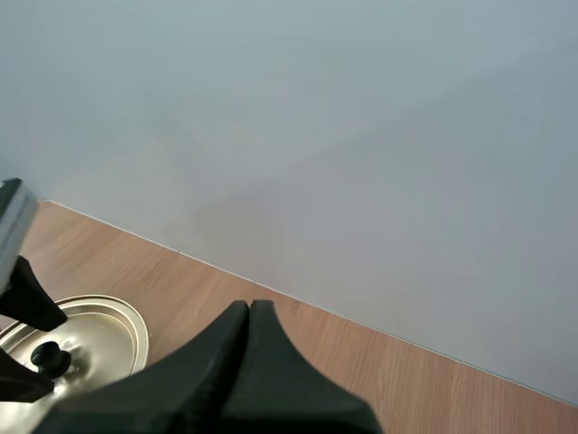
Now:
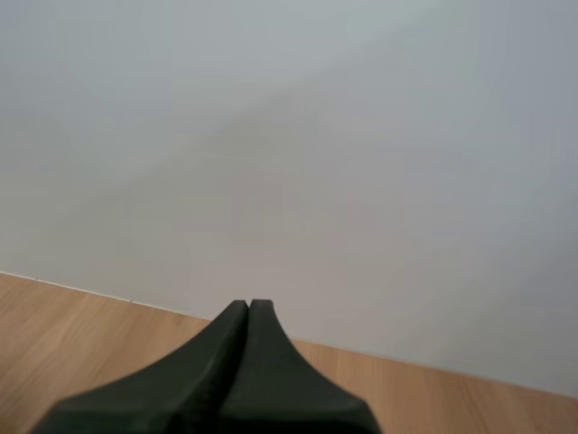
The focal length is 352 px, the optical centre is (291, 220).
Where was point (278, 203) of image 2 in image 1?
[409, 216]
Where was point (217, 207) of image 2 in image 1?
[342, 212]
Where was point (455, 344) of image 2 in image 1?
out of view
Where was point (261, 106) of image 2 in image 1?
[401, 115]
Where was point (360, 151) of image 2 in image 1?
[520, 170]
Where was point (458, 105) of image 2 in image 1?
out of view
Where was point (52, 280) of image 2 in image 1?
[190, 254]
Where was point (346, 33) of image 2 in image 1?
[526, 29]
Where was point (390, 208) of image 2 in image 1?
[549, 236]
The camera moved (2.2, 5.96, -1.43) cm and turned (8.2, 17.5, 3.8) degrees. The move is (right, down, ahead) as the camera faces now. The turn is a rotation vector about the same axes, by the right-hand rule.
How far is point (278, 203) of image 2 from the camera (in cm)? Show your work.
In image 1: (409, 216)
Lens distortion: small
Without the rotation = (409, 216) rotated by (-8.2, -17.5, -3.8) degrees = (299, 262)
Shift in y = 262 - 203 = 59 px
Pixels from centre = 262 - 220 = 42 px
Depth = (focal length * move down - pixels from centre * move ahead) / shift = (352 * 5.96 - 42 * (-1.43)) / 59 = (2097.92 - (-60.06)) / 59 = 2157.98 / 59 = 36.6 cm
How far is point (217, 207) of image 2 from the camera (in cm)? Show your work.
In image 1: (342, 212)
Lens distortion: small
Without the rotation = (342, 212) rotated by (-8.2, -17.5, -3.8) degrees = (235, 263)
Shift in y = 263 - 207 = 56 px
Pixels from centre = 263 - 220 = 43 px
Depth = (focal length * move down - pixels from centre * move ahead) / shift = (352 * 5.96 - 43 * (-1.43)) / 56 = (2097.92 - (-61.49)) / 56 = 2159.41 / 56 = 38.6 cm
